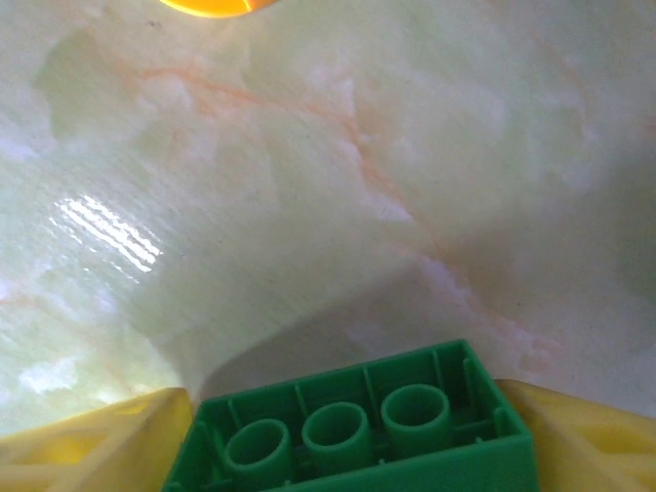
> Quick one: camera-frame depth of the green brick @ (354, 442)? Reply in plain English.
From the lens, the green brick @ (354, 442) is about 7.2 centimetres away.
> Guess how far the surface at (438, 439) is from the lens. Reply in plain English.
The surface at (438, 439) has a depth from the camera of 7.2 centimetres.
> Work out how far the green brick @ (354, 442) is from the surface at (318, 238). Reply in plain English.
The distance separating the green brick @ (354, 442) and the surface at (318, 238) is roughly 4.0 centimetres.
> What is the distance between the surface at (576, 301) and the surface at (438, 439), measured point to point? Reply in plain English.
The Euclidean distance from the surface at (576, 301) to the surface at (438, 439) measures 4.6 centimetres.
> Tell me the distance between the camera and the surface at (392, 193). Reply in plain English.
The camera is separated from the surface at (392, 193) by 8.2 centimetres.
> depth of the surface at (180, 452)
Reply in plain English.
The camera sees the surface at (180, 452) at a depth of 7.7 centimetres.
